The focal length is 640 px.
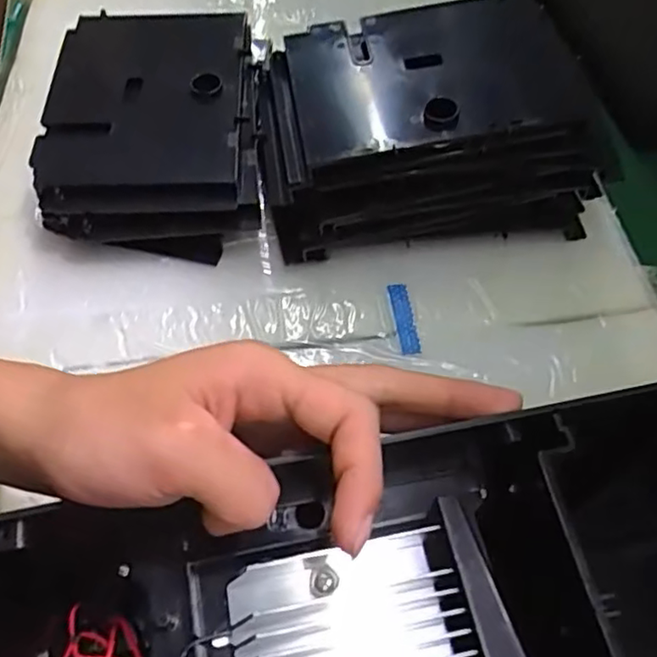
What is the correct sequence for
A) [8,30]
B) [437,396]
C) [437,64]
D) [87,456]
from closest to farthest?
[87,456]
[437,396]
[437,64]
[8,30]

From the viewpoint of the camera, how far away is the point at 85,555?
26.4 cm

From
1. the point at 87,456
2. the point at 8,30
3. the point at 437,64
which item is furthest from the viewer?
the point at 8,30

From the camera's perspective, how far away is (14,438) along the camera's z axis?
7.93 inches

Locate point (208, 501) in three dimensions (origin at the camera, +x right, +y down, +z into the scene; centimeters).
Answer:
(-3.5, 5.0, 18.9)

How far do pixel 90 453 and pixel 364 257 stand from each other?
0.248 metres

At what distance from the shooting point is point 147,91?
431 millimetres

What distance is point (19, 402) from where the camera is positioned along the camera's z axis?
20.6 centimetres

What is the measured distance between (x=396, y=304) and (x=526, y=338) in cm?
8.3

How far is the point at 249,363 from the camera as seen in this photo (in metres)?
0.207

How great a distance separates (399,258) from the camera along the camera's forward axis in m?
0.403

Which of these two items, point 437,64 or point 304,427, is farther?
point 437,64

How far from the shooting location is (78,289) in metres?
0.393

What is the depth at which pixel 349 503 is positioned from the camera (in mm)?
180

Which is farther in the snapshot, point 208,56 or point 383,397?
point 208,56

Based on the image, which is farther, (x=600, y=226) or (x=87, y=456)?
(x=600, y=226)

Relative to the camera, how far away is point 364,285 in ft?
1.313

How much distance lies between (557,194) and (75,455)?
0.328 m

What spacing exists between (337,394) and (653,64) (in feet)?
1.179

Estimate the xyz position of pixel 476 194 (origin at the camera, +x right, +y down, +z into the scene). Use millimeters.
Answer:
(90, -81, 387)

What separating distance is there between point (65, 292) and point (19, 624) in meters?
0.193

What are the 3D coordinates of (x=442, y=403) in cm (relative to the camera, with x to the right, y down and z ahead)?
(4.0, 2.6, 22.4)

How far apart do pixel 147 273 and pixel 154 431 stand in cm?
23.8
